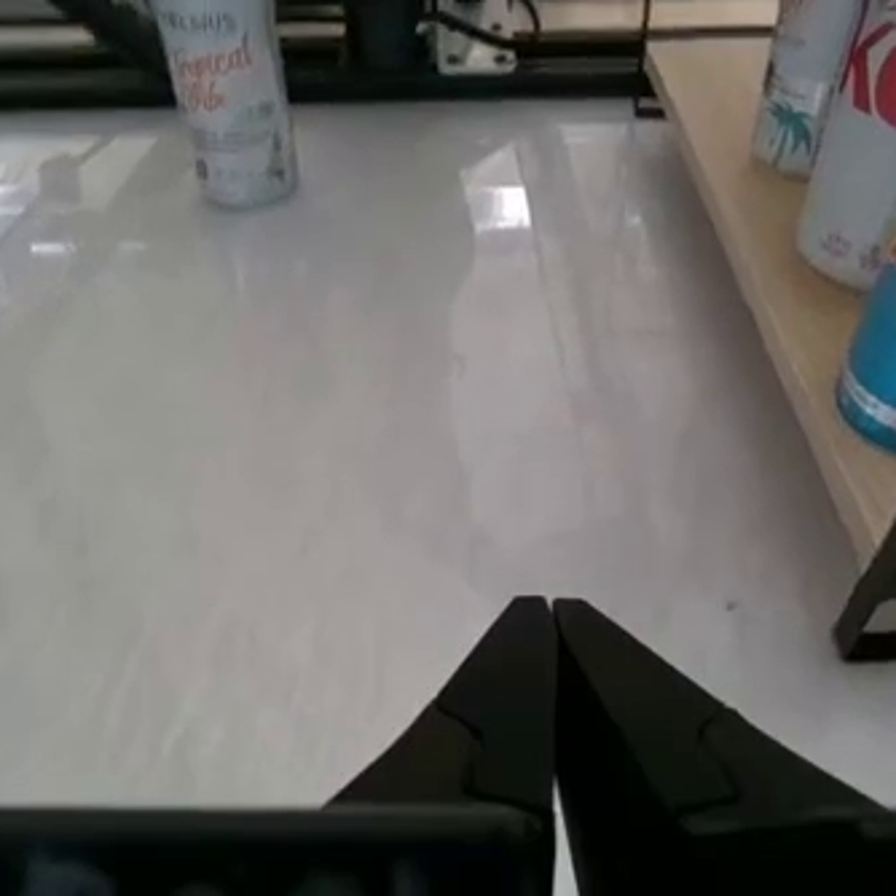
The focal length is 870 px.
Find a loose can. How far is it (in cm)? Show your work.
Location: (215, 100)
Edge pixels: (179, 107), (286, 93)
Apparent size = √((286 − 179)² + (107 − 93)²) = 108 px
True size ≈ 5.4 cm
Distance = focal length × true size ÷ apparent size = 870 × 5.4 ÷ 108 = 43.5 cm
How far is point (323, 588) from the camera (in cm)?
30.6
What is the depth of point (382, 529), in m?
0.324
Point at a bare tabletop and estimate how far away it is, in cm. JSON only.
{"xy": [194, 484], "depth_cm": 34.1}
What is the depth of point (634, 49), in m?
0.580
